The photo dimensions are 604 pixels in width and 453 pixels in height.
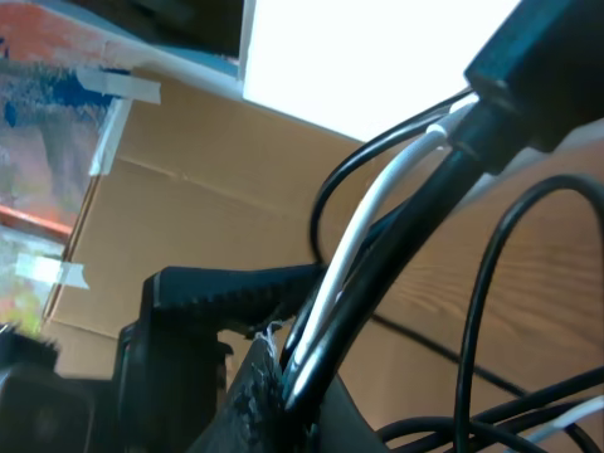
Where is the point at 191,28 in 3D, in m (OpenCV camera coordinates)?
(-0.257, -0.461, 0.929)

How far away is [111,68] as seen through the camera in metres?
0.90

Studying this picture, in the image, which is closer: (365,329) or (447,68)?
(447,68)

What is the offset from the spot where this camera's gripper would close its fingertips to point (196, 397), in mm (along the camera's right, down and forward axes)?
(-42, 44, 90)

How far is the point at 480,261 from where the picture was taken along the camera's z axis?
0.47 m

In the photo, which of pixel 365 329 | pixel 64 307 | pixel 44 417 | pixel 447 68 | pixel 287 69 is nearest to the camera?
pixel 44 417

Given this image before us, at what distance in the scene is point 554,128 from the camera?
0.08 metres

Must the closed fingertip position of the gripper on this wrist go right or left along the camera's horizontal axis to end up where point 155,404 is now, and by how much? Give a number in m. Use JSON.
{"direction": "left", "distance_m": 0.055}

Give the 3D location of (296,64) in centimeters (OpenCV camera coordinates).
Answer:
(-1.1, -29.7, 74.7)

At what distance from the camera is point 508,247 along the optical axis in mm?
437

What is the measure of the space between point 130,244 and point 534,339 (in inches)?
30.56

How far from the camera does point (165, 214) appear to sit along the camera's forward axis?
89.8 cm

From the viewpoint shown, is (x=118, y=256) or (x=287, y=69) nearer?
(x=287, y=69)

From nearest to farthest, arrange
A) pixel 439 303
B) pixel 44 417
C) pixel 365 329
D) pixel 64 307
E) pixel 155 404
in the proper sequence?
pixel 44 417 → pixel 155 404 → pixel 439 303 → pixel 365 329 → pixel 64 307

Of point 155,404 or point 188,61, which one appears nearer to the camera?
point 155,404

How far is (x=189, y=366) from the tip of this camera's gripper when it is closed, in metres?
0.11

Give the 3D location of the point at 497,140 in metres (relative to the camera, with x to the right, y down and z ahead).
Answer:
(0.038, -0.017, 0.082)

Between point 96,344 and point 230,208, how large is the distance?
16.32 inches

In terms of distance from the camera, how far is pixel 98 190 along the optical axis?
872 mm

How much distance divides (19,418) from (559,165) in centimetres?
45.6

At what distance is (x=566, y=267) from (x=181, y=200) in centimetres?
74.6

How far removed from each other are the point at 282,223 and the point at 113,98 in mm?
475

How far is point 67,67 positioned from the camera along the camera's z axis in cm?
87.7

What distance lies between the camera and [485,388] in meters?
0.40

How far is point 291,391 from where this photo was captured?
0.238ft

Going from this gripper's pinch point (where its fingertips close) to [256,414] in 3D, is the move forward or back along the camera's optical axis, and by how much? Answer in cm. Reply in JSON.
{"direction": "back", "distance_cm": 3.0}

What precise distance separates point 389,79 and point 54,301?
2.641 ft
